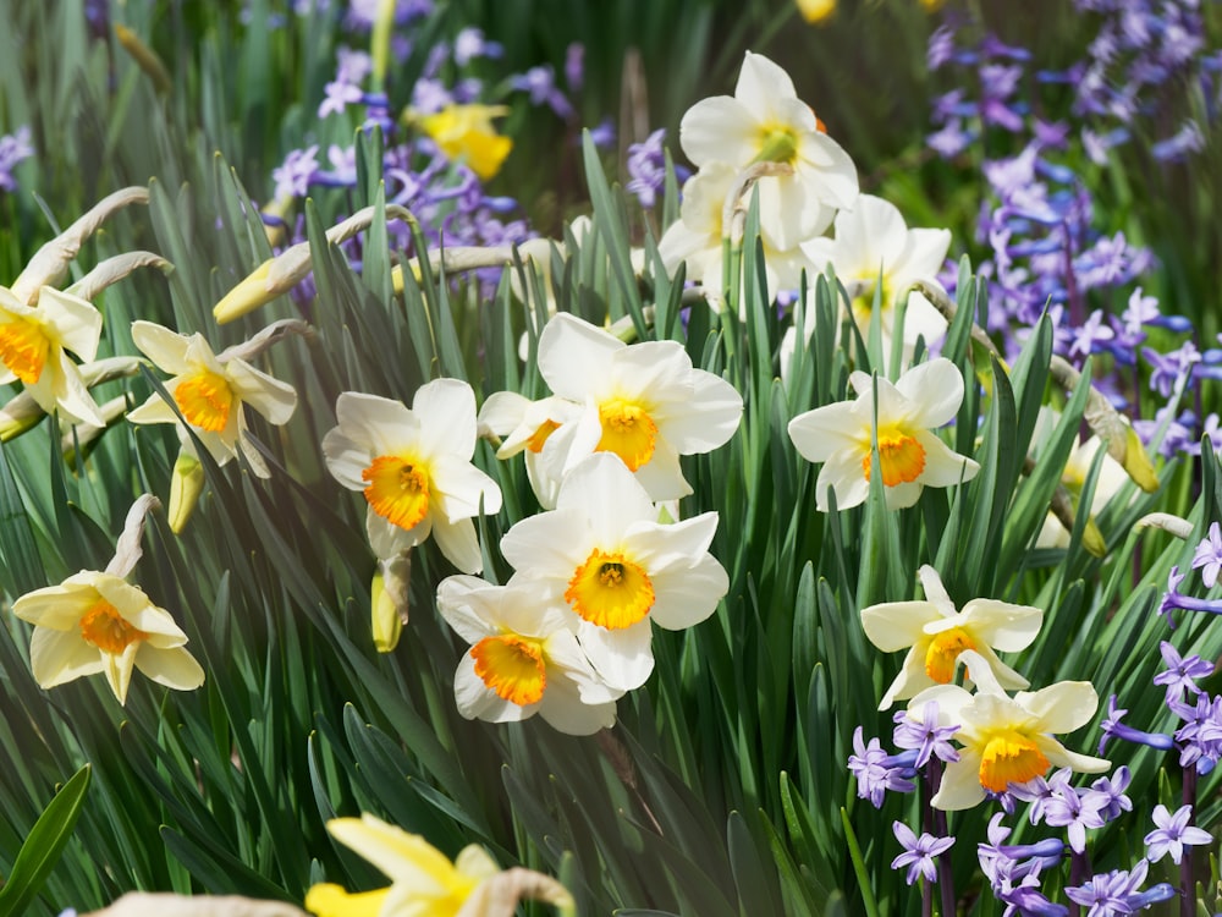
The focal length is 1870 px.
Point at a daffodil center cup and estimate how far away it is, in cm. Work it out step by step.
Position in the image: (610, 591)
Edges: (570, 580), (653, 603)
Apparent size = sqrt((653 - 570)**2 + (603 - 580)**2) = 86 px
Actual size ~ 2.6 cm
Distance from the camera = focal length * actual size / apparent size = 1870 * 2.6 / 86 = 56.5 cm
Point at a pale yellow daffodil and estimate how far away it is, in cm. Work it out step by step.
Position in the image: (108, 626)
Edges: (17, 599), (198, 663)
Apparent size = sqrt((198 - 17)**2 + (663 - 599)**2) = 192 px
Actual size ~ 6.1 cm
Distance from the camera = focal length * actual size / apparent size = 1870 * 6.1 / 192 = 59.4 cm
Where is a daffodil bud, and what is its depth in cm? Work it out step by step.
Position in the image: (390, 600)
Edges: (383, 652), (396, 555)
Apparent size = sqrt((396 - 383)**2 + (652 - 555)**2) = 98 px
Actual size ~ 3.1 cm
Distance from the camera = focal length * actual size / apparent size = 1870 * 3.1 / 98 = 59.2 cm
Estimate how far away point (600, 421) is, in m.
0.59
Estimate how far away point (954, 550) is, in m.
0.65
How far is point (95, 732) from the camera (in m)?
0.64
